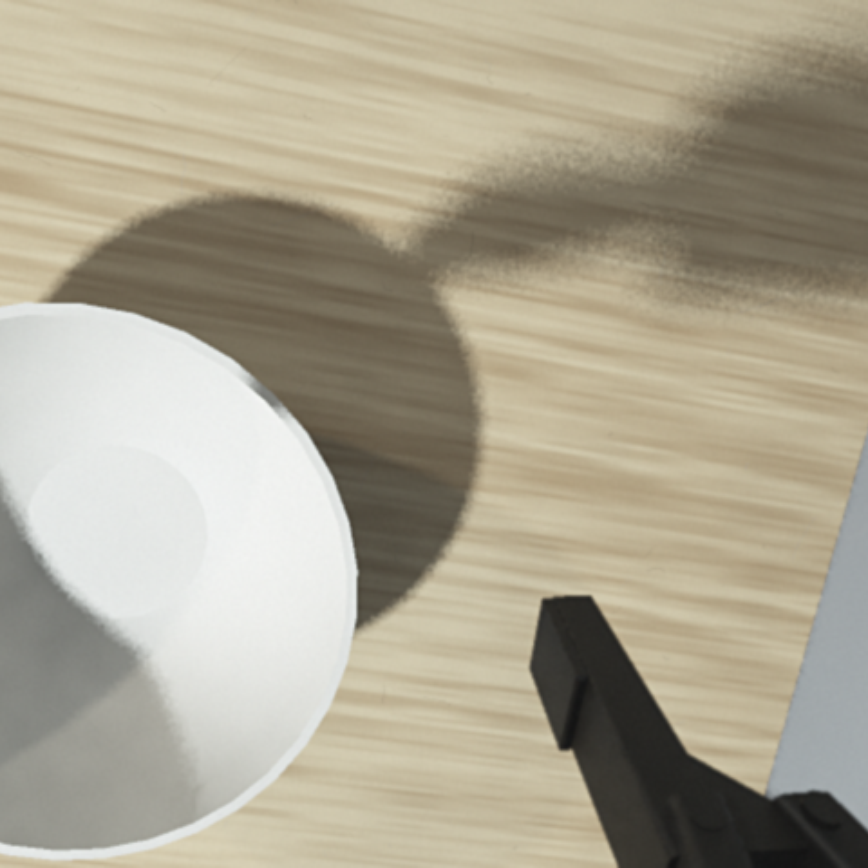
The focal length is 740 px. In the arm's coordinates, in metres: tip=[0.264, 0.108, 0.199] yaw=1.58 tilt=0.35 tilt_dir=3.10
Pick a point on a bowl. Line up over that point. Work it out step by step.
Bowl: pixel (69, 572)
Where the gripper would land: (266, 486)
Error right in the picture ≈ -0.072 m
Error up in the picture ≈ -0.032 m
Picture right, in the arm's axes = (cos(yaw), sin(yaw)) = (cos(1.58), sin(1.58)) = (-0.009, 1.000)
Picture up, in the arm's axes = (-sin(yaw), cos(yaw)) = (-1.000, -0.009)
Move = error right · picture right + error up · picture up = -0.072 · (-0.009, 1.000) + (-0.032) · (-1.000, -0.009) = (0.033, -0.072) m
New position = tip + move = (0.264, 0.108) + (0.033, -0.072) = (0.297, 0.036) m
Length of the move = √(0.033² + (-0.072)²) = 0.079 m
Lined up before moving (within 0.02 m)? 0.079 ≥ 0.02, so no
